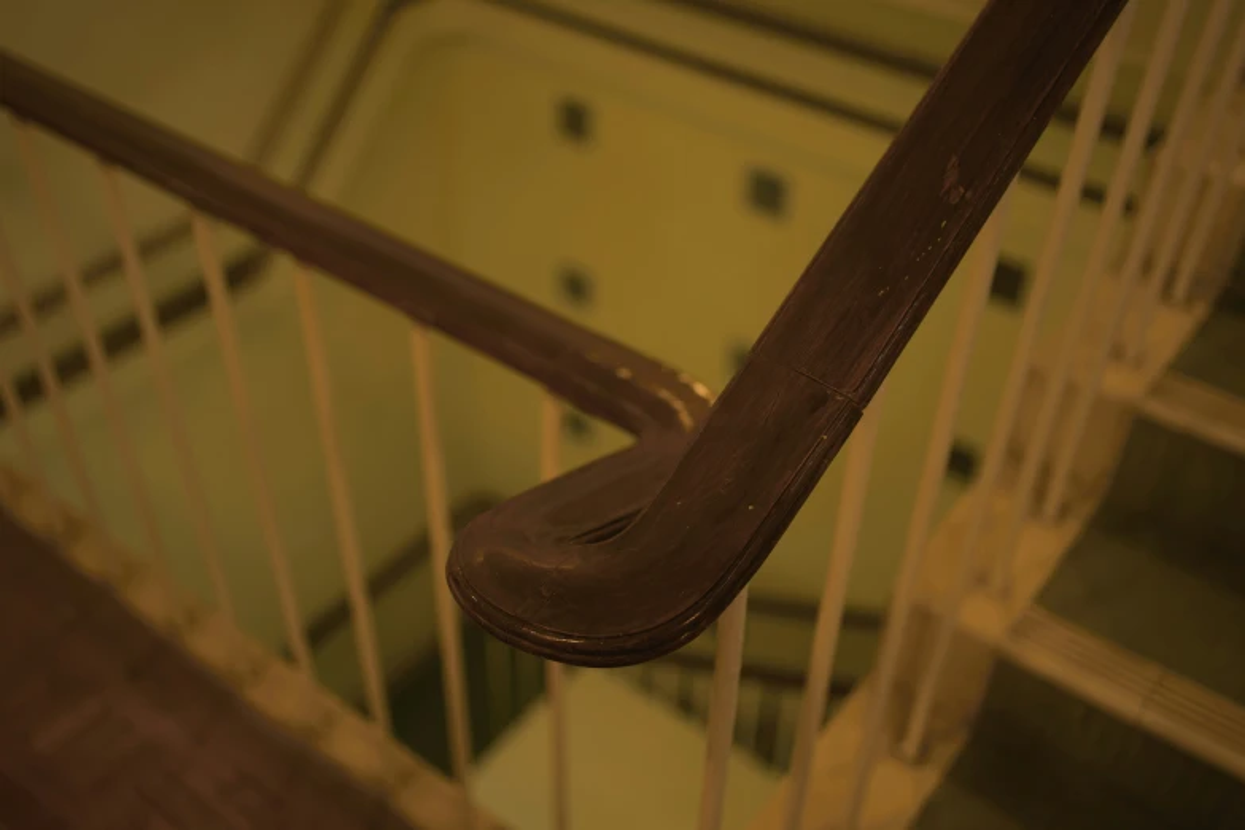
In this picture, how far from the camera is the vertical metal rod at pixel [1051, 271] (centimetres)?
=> About 190.9 cm.
